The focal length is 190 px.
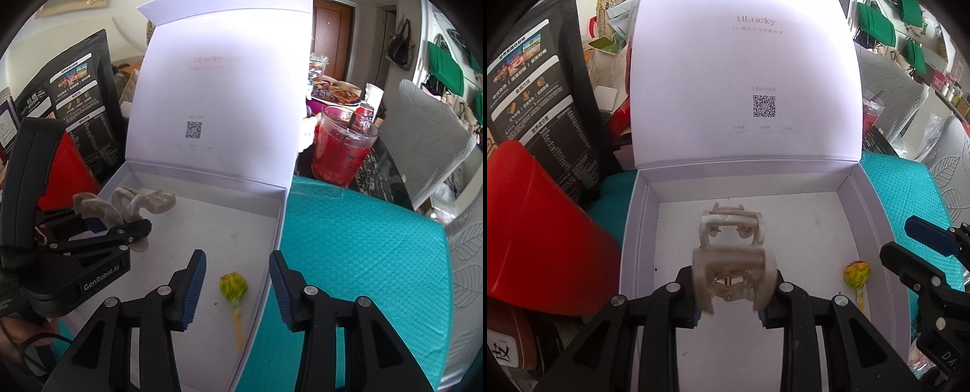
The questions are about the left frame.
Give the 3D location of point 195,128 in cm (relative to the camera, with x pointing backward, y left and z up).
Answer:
(-18.5, 4.5, 8.3)

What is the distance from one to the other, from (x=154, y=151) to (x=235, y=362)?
0.817 ft

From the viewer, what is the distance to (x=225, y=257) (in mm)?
195

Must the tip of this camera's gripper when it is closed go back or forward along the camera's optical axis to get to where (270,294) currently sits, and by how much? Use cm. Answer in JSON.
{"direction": "forward", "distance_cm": 4.2}

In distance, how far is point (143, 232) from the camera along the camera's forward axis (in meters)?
0.164

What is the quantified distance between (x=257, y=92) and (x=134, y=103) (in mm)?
167

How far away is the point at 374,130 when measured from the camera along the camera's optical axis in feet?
0.601

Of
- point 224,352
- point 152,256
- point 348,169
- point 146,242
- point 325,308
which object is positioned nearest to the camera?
point 325,308

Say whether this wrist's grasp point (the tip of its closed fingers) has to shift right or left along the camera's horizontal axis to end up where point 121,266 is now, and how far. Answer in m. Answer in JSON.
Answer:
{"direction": "left", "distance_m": 0.075}

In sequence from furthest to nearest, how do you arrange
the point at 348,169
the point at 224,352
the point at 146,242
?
1. the point at 348,169
2. the point at 146,242
3. the point at 224,352

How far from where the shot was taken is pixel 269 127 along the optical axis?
6.54 inches

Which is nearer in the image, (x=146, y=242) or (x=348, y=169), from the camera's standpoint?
(x=146, y=242)

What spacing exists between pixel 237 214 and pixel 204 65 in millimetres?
185

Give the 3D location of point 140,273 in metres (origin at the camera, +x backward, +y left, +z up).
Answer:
(-0.183, 0.111, -0.078)

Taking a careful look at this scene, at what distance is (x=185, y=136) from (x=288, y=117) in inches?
4.38

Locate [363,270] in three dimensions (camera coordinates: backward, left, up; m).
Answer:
(-0.172, -0.147, -0.076)

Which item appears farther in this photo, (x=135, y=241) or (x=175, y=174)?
(x=175, y=174)

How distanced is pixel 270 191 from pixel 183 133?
4.45 inches

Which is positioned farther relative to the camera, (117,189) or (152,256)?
(152,256)

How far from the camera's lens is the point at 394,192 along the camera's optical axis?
0.256 metres

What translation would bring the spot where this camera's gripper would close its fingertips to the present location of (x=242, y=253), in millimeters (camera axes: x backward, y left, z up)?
(-68, -4, -15)

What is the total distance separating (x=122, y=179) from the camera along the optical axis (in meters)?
0.223

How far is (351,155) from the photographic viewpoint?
202 mm

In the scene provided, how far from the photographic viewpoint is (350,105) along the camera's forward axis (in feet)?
0.781

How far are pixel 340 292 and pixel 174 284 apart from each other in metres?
0.173

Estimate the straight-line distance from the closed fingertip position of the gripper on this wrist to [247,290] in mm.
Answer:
65

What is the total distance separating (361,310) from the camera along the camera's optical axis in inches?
2.27
